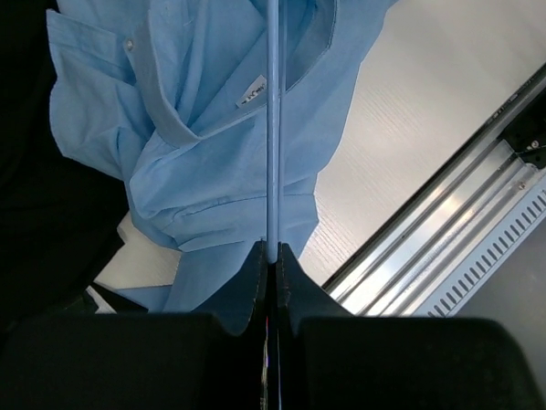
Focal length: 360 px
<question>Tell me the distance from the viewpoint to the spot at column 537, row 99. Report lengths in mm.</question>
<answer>About 445 millimeters.</answer>
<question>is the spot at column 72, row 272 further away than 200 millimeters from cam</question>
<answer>Yes.</answer>
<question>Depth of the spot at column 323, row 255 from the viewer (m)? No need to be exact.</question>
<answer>About 0.41 meters.</answer>
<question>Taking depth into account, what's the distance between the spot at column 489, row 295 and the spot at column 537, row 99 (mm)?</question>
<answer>About 257 millimeters.</answer>
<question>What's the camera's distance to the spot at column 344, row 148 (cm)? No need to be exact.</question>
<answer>About 42 centimeters.</answer>
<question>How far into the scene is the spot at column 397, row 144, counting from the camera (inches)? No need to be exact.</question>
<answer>About 17 inches.</answer>
